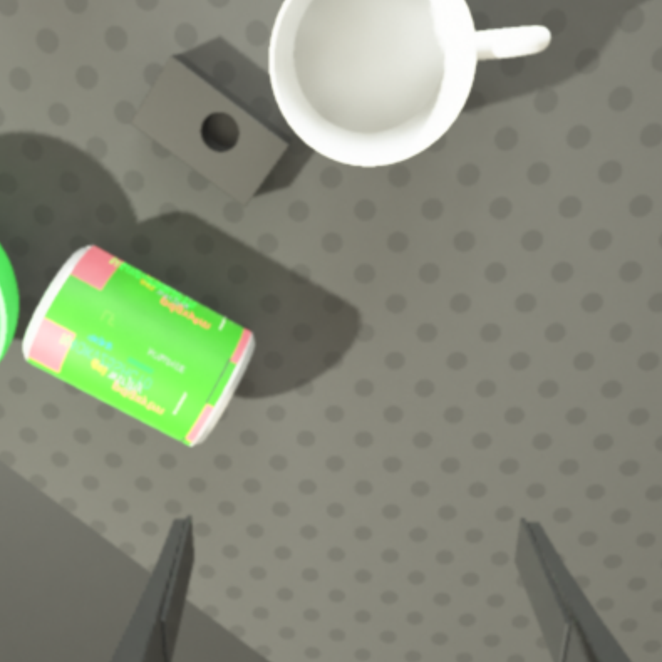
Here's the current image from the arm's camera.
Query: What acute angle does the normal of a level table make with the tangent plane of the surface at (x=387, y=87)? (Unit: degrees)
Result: 90
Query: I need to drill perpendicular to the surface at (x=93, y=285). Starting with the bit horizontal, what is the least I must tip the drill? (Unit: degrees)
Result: 35
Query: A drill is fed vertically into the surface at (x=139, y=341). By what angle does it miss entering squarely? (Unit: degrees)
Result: 32
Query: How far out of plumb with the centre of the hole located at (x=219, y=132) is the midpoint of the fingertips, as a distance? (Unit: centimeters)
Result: 9.0
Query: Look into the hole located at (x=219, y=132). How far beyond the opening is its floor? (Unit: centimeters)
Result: 2.0
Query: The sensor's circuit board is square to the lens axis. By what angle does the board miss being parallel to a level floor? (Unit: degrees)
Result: 23
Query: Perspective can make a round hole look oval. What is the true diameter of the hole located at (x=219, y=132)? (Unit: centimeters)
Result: 2.0
